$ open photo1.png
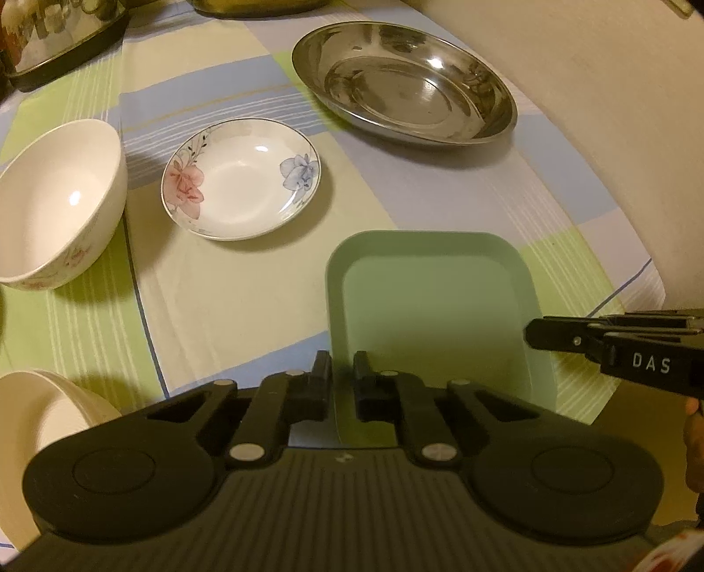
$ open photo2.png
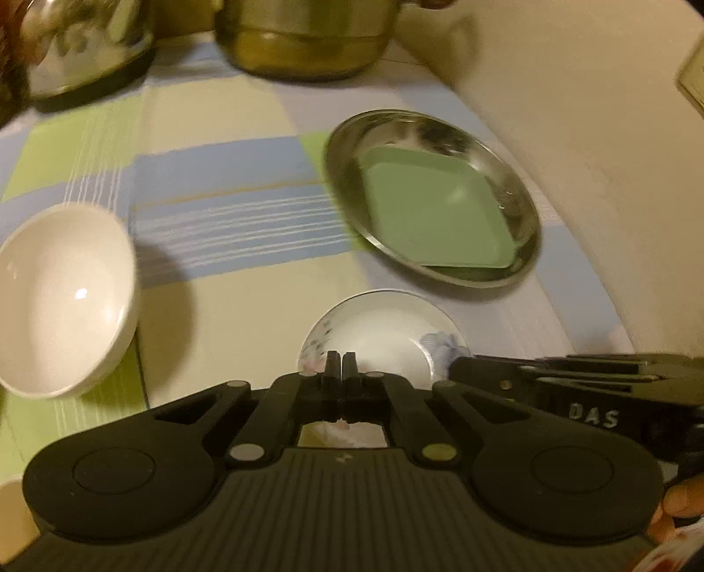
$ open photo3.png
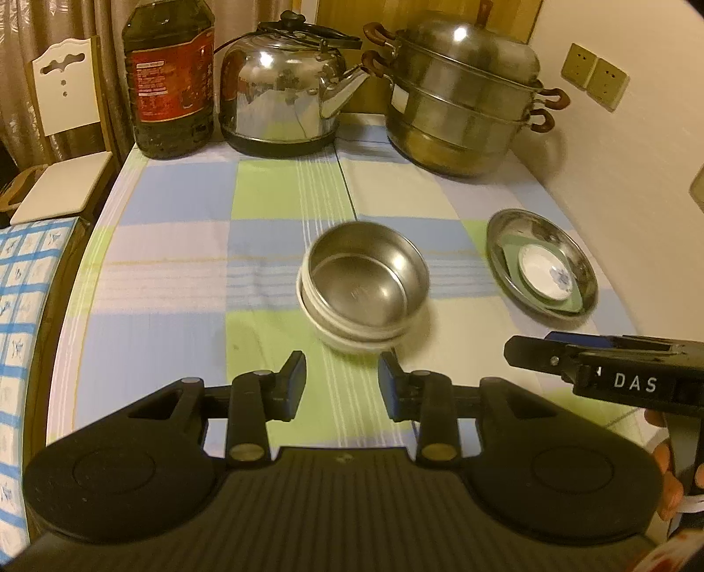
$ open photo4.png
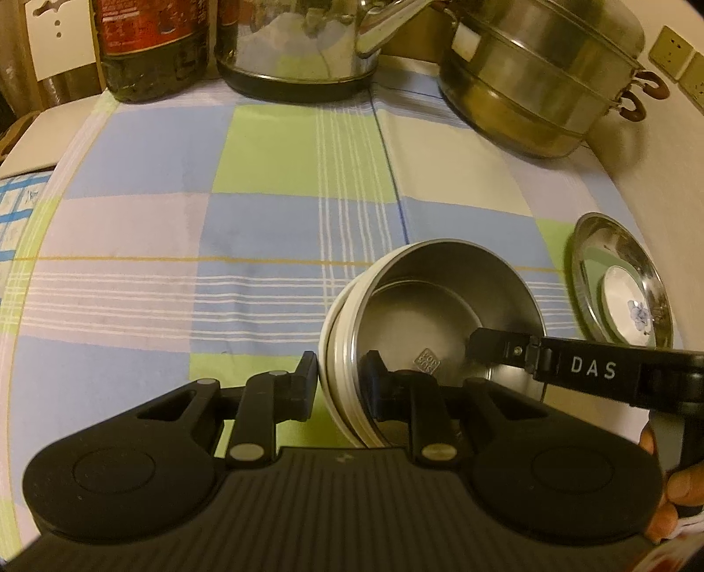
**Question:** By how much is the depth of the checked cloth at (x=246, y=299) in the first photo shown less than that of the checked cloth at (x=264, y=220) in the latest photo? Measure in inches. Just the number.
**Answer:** 3.5

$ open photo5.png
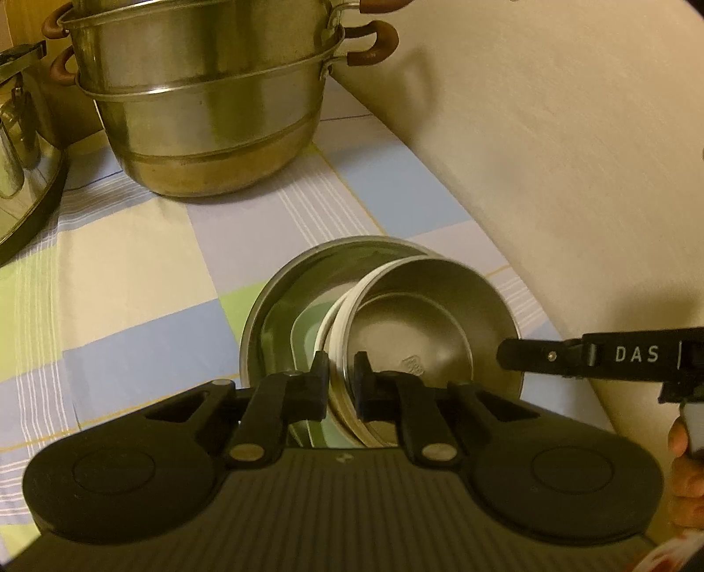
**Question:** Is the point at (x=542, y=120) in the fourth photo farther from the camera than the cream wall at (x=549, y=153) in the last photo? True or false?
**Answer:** true

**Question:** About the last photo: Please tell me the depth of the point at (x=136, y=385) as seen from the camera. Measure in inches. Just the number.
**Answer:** 8.3

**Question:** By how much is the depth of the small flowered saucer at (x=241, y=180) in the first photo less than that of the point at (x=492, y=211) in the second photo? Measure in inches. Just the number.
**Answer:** 3.4

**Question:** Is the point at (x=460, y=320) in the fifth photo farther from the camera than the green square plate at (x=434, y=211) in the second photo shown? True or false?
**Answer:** false

